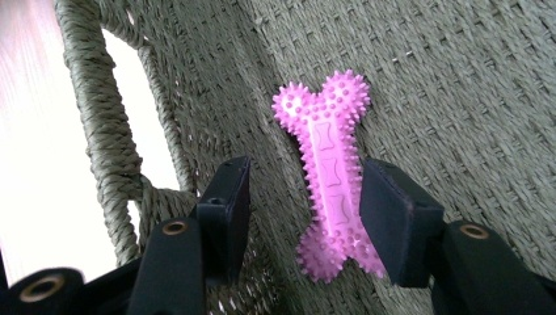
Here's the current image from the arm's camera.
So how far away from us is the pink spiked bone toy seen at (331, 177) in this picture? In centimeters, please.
15.5 centimeters

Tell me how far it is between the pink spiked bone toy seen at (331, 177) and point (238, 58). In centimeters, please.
11.5 centimeters

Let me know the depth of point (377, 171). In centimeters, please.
9.1 centimeters

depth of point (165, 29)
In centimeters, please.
19.5 centimeters

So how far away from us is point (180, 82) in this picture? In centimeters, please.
17.7 centimeters

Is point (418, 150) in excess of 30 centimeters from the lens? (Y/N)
N

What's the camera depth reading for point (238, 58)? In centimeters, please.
20.9 centimeters

